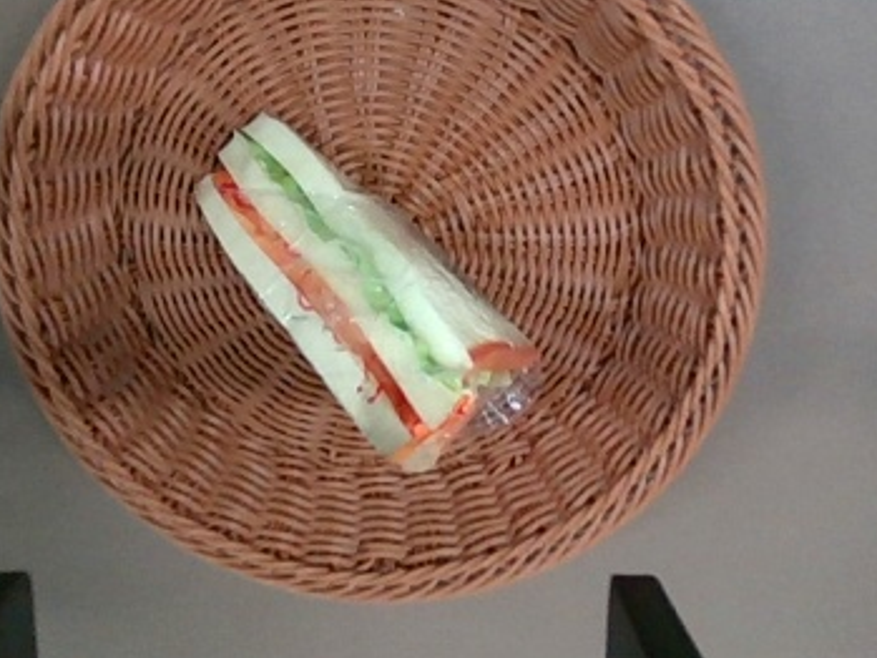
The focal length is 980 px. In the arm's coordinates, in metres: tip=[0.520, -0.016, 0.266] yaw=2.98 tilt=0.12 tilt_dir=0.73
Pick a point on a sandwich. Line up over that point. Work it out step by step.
Sandwich: pixel (363, 292)
Spot straight below the gripper: (398, 311)
Gap right in the image ≈ -0.013 m
Gap up in the image ≈ 0.004 m
Image right, in the arm's axes = (cos(yaw), sin(yaw)) = (cos(2.98), sin(2.98)) = (-0.987, 0.161)
Image up, in the arm's axes = (-sin(yaw), cos(yaw)) = (-0.161, -0.987)
Move = gap right × image right + gap up × image up = -0.013 × (-0.987, 0.161) + 0.004 × (-0.161, -0.987) = (0.012, -0.006) m
Goal = tip + move = (0.520, -0.016) + (0.012, -0.006) = (0.532, -0.022) m
Length of the move = √(0.012² + (-0.006)²) = 0.013 m
Lined up already (within 0.02 m)? 0.013 < 0.02, so yes
